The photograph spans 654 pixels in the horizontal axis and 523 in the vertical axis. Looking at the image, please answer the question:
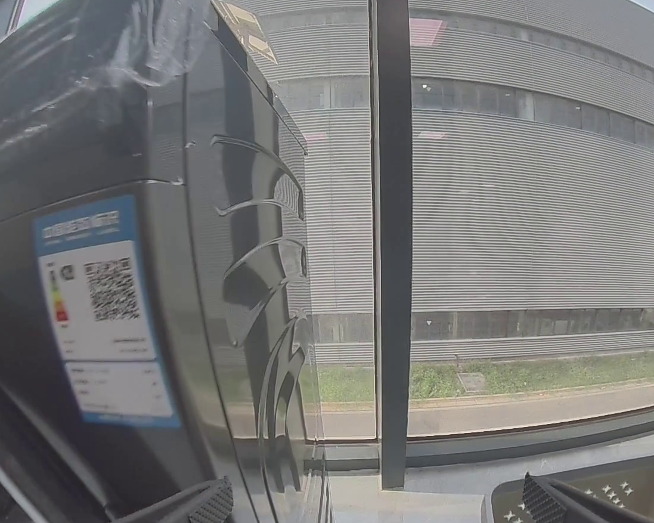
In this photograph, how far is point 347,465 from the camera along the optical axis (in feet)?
2.551

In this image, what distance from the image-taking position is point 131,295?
12.5cm

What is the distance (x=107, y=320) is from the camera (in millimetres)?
128

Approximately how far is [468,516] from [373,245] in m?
0.716

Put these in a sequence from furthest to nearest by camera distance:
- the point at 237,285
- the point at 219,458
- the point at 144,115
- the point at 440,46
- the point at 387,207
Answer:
the point at 440,46 → the point at 387,207 → the point at 237,285 → the point at 219,458 → the point at 144,115

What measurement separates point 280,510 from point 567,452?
100.1cm

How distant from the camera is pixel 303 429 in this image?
1.212 feet

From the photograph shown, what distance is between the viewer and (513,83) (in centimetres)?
68.7

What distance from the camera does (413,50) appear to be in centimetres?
70.8

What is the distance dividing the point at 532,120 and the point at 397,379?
2.478 ft

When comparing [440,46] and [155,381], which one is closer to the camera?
[155,381]

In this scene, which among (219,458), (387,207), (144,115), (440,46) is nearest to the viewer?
(144,115)

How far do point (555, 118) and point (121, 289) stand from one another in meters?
0.980

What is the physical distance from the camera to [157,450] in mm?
137

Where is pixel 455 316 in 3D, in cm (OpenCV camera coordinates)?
(34.0, 14.0, 77.2)

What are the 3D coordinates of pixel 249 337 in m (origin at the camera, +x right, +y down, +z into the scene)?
(-0.057, 0.054, 0.219)

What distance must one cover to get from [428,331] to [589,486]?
535mm

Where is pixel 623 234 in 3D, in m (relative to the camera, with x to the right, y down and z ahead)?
(0.873, -0.129, 0.690)

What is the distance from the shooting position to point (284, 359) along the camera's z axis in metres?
0.308

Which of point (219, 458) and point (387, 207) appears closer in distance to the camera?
point (219, 458)

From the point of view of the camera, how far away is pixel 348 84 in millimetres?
735

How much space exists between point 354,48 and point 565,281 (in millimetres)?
841

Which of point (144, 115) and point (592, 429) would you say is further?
point (592, 429)
